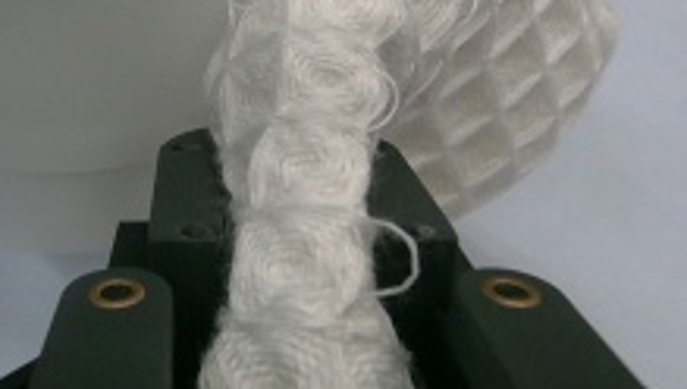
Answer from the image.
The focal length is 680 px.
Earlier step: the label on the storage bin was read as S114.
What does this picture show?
It shows a white, fuzzy strip of swirled threads between the dark parts of a gripper, with a diamond-textured pale object behind it.

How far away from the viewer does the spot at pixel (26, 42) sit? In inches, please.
About 4.4 inches.

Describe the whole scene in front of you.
A fuzzy white textile strip with swirling patterns runs up the middle of the view, between the dark parts of my gripper. Behind it on the right is a rounded off-white object with a diamond-patterned surface, and a large smooth pale shape fills the left. The background is a plain, pale bluish grey.

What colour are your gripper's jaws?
They are a very dark grey, close to black.

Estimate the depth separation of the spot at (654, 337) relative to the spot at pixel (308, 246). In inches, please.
About 3.9 inches.

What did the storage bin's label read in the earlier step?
It read S114.

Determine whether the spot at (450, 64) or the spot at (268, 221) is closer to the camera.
The spot at (268, 221).

